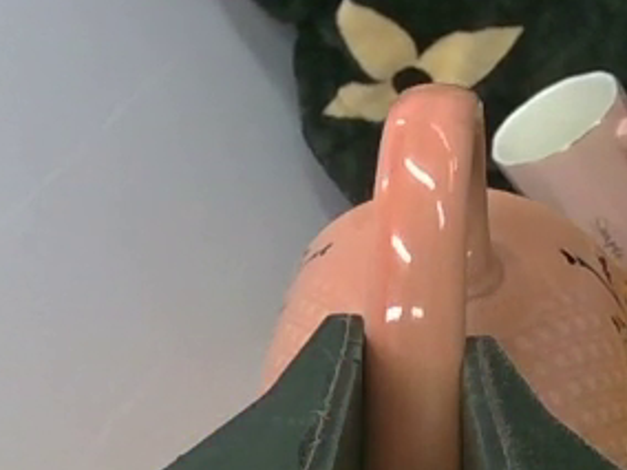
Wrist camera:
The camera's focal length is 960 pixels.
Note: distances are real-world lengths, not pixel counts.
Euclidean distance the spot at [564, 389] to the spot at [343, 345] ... 5cm
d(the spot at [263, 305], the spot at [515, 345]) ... 61cm
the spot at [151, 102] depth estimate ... 73cm
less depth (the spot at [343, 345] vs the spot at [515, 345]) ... The spot at [343, 345]
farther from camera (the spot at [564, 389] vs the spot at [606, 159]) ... The spot at [606, 159]
